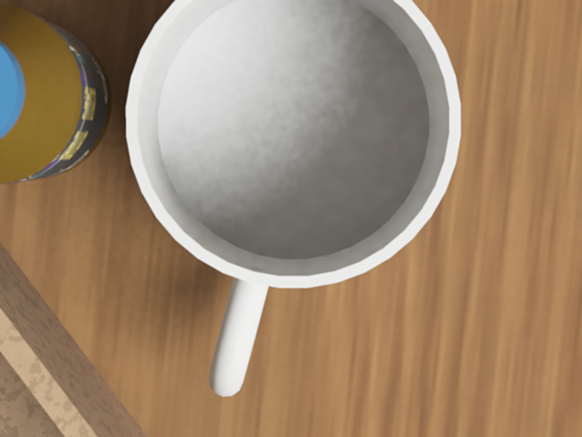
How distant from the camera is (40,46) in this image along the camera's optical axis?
51.1 cm

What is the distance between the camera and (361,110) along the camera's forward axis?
619mm

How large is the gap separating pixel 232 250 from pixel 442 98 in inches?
3.31

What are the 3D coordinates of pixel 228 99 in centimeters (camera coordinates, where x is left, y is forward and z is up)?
(2.0, 61.9, 3.7)

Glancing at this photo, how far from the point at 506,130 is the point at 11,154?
0.181 m

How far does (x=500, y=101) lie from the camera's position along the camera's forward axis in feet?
2.043

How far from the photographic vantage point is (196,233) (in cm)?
56.6

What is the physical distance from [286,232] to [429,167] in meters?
0.058

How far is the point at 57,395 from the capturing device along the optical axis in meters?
0.551

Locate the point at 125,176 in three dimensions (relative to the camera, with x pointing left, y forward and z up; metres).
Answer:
(0.052, 0.624, 0.013)

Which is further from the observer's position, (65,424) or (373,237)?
(373,237)

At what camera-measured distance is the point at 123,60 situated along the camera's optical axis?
0.622 metres

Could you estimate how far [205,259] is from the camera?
1.768 feet

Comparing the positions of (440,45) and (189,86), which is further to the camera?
(189,86)

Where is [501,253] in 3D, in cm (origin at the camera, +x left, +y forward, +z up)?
(-6.6, 62.4, -1.1)

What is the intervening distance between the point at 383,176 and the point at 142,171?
0.107 metres

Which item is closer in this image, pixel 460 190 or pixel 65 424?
pixel 65 424

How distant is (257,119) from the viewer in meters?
0.619

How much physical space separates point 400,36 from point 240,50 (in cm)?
5.0

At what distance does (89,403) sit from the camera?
0.576 metres
